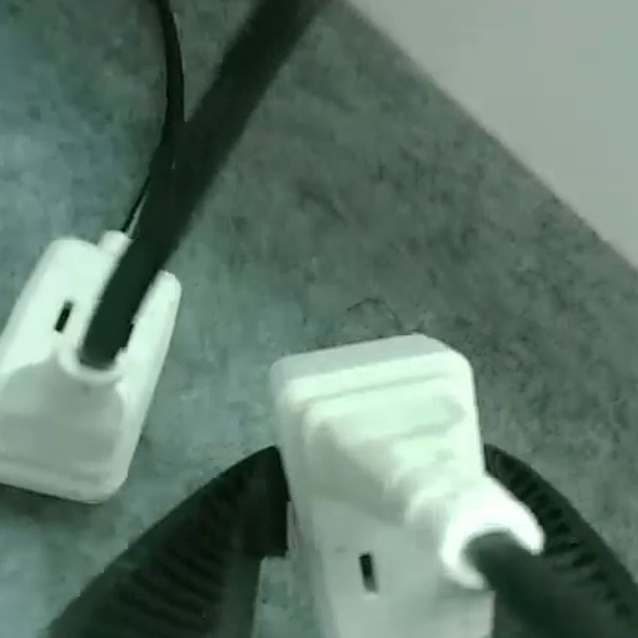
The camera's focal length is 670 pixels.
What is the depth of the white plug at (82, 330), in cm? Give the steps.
Real size ≈ 5.6 cm
Opposite edges: (30, 488), (115, 233)
Size in pixels = √((115 - 30)² + (488 - 233)²) = 269 px
Depth = focal length × real size / size in pixels = 670 × 5.6 / 269 = 13.9 cm
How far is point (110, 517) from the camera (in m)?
0.14
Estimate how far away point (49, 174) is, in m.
0.16
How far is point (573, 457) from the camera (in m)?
0.21
